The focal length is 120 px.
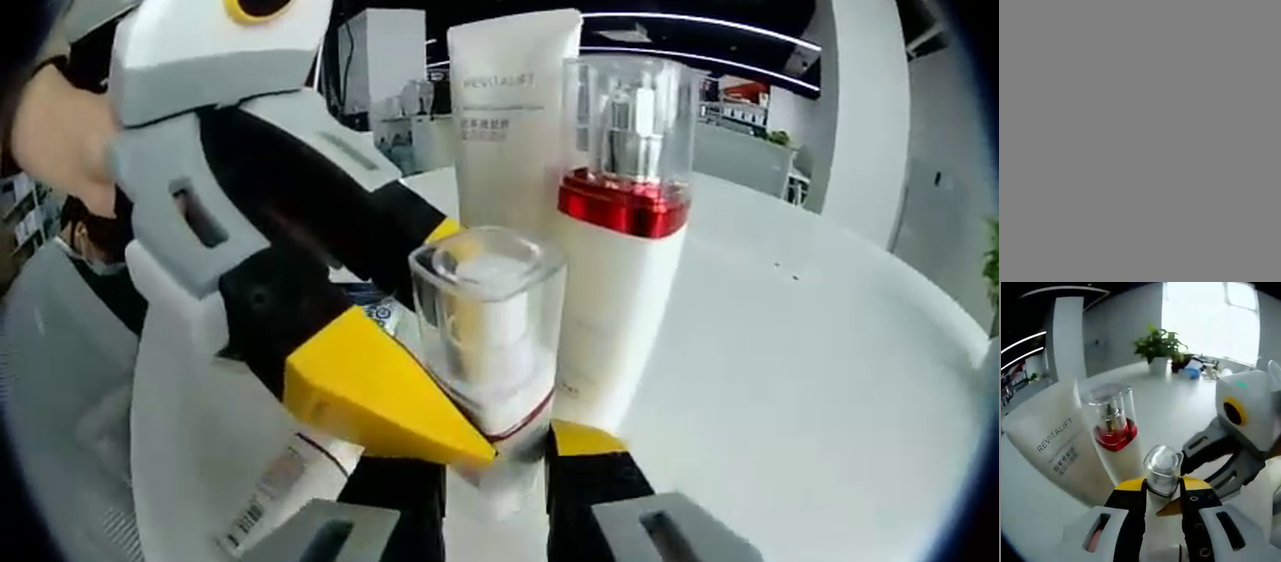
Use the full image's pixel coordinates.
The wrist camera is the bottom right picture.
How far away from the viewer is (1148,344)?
2.353 ft

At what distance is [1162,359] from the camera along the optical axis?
0.73 m

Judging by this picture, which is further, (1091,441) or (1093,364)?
(1093,364)

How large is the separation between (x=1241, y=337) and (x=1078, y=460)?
2312mm

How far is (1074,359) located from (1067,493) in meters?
2.79

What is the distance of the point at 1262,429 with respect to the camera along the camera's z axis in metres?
0.06

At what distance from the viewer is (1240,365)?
4.329 ft

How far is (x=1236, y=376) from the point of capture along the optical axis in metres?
0.07

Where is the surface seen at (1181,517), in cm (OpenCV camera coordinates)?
(5.3, 14.1, 13.4)

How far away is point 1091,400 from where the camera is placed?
9.2 centimetres

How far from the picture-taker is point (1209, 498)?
0.06 m

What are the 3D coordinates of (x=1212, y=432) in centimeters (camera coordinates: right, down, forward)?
(8.4, 1.3, 12.8)

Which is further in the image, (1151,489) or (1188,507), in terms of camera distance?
(1151,489)

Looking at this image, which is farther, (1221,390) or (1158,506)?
(1158,506)

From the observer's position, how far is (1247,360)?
4.095 ft

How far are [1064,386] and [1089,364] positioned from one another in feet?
11.05

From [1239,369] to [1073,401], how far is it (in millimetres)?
2186

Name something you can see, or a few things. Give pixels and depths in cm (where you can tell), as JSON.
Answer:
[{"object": "round white table", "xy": [1176, 410], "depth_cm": 38.5}, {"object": "red band", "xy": [1115, 440]}, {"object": "clear square cap", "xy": [1162, 467]}, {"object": "white REVITALIFT tube", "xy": [1048, 445]}, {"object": "potted plant", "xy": [1158, 343], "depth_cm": 69.7}]
